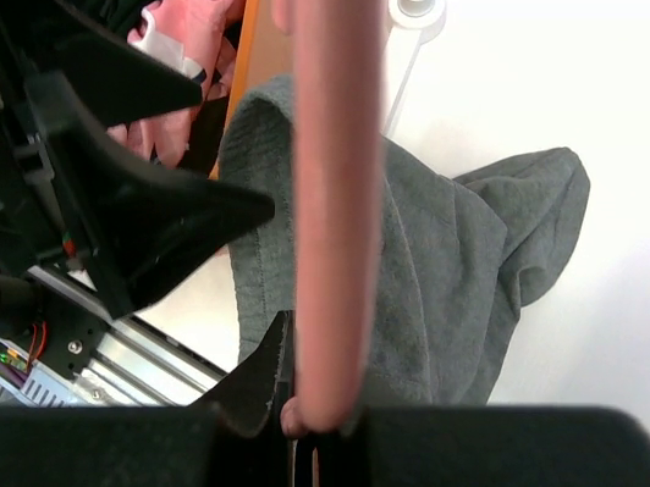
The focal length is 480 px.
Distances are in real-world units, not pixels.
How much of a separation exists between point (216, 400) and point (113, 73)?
205 millimetres

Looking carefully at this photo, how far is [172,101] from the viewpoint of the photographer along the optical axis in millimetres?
260

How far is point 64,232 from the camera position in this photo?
0.185m

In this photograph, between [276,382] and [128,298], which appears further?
[128,298]

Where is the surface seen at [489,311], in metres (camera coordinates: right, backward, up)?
(0.134, -0.392, -0.056)

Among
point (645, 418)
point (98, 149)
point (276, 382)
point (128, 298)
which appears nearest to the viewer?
point (276, 382)

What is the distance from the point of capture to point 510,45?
0.472m

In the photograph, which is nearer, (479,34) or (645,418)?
(645,418)

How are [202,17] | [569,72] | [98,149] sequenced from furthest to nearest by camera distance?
[569,72] > [202,17] > [98,149]

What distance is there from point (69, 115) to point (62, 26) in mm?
116

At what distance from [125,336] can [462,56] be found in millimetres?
437

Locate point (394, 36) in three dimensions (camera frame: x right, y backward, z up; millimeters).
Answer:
(67, -475, 202)

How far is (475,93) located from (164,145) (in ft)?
0.966

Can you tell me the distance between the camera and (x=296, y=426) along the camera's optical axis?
84mm

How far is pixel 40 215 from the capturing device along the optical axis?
173 millimetres

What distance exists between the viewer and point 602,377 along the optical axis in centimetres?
39.7

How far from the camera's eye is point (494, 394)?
1.335 feet

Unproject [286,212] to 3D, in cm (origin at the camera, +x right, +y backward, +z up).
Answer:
(-2.0, -24.2, 1.5)

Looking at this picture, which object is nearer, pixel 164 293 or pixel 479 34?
pixel 164 293

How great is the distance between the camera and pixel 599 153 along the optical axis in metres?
0.436

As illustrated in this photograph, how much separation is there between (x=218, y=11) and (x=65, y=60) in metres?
0.145

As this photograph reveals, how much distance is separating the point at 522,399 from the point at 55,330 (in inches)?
18.01

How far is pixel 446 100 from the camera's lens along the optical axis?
18.52 inches
